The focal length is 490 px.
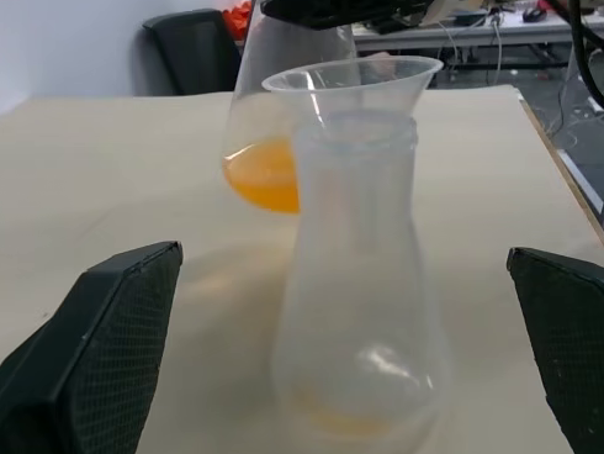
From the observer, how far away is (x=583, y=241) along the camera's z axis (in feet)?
1.073

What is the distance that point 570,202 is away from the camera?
1.229 feet

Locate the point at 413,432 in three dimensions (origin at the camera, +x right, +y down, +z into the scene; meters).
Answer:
(0.047, 0.086, 0.202)

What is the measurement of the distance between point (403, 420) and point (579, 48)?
0.233 m

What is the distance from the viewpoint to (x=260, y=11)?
249 millimetres

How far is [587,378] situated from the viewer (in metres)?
0.072

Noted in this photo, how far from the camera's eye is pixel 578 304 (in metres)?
0.076

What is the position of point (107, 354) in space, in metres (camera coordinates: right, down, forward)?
(-0.026, 0.017, 0.066)

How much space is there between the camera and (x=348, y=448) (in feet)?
0.649

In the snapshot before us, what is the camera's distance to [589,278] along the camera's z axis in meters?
0.074

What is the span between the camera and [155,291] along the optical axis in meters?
0.086

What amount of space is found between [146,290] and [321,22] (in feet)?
0.652

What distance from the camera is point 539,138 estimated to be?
0.486m

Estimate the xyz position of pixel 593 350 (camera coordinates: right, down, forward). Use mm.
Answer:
(44, 19, 71)
